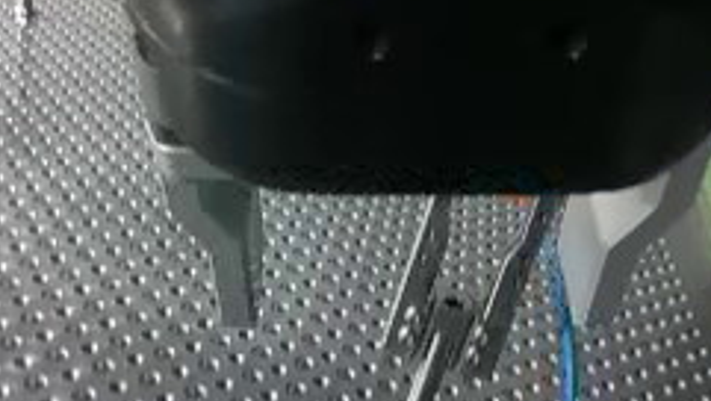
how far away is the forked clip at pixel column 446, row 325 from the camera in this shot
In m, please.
Approximately 0.242m.
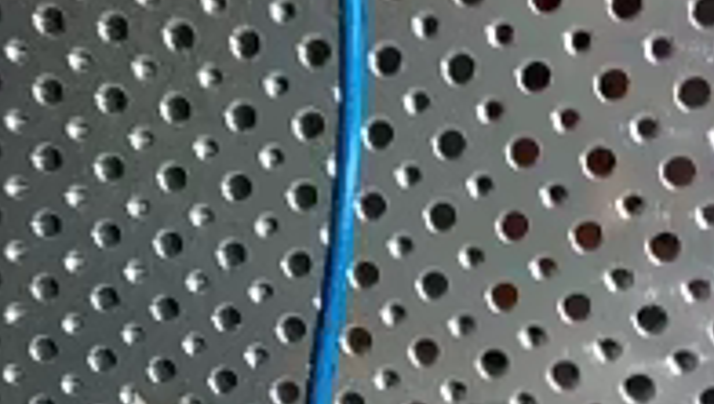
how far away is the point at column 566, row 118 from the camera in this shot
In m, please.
Approximately 0.303m.
